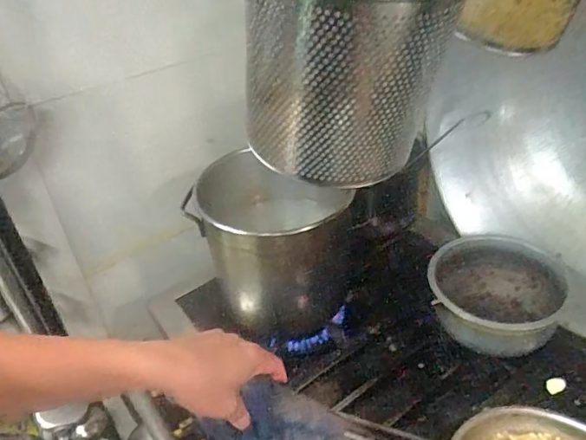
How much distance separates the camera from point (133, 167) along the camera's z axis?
1.15 m

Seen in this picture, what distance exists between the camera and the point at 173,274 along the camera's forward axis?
1.23m

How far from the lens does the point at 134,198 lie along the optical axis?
1173mm

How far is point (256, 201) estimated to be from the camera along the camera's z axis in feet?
3.25

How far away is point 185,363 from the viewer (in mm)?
448

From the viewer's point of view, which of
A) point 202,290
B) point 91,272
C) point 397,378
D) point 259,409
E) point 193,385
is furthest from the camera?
point 91,272

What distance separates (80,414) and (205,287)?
34.9cm

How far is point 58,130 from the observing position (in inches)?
39.54

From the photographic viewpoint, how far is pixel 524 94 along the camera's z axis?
92.3 centimetres

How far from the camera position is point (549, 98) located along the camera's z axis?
3.009 ft

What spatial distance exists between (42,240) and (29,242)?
0.03m

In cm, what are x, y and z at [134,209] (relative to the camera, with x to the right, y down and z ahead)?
(-37.8, -2.6, 117.9)

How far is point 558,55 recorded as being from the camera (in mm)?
883

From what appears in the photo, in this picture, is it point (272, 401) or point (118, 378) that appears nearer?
point (118, 378)

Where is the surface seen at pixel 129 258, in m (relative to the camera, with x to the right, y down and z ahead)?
(-0.394, 0.093, 1.190)

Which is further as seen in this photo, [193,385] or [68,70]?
[68,70]

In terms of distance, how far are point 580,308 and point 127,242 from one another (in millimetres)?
958

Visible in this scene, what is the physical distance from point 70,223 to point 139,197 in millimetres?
164

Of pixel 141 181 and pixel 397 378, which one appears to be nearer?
pixel 397 378

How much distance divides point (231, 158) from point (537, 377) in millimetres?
655

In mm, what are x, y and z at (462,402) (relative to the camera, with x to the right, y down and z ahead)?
(280, 302, 816)

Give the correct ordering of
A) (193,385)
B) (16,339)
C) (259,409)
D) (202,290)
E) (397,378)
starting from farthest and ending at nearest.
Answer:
1. (202,290)
2. (397,378)
3. (259,409)
4. (193,385)
5. (16,339)

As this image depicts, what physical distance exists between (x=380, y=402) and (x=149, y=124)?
0.77m
